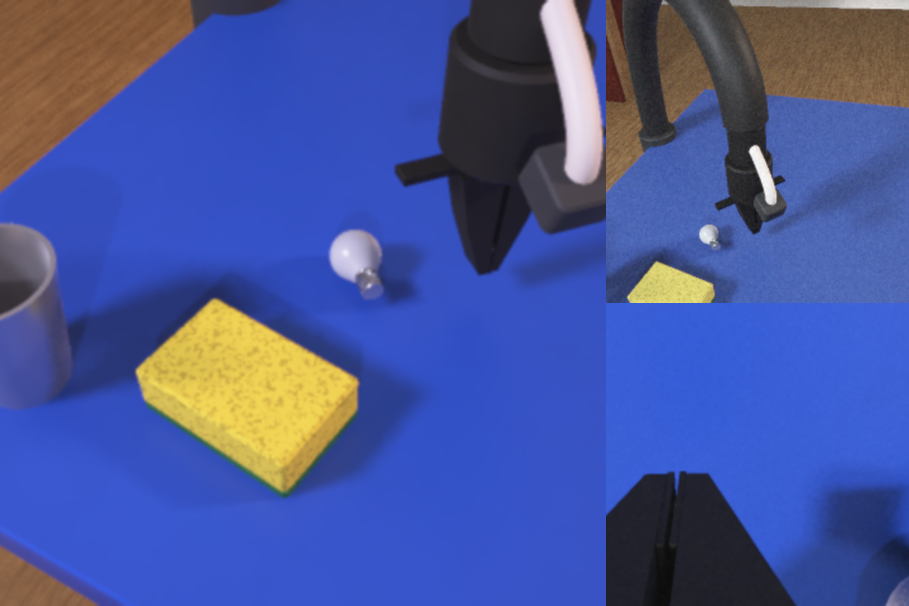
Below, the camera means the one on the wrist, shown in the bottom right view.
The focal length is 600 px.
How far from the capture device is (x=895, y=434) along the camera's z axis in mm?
145

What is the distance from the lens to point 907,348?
136 mm

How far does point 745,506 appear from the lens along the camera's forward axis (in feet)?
0.497

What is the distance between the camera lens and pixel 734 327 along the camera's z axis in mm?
131
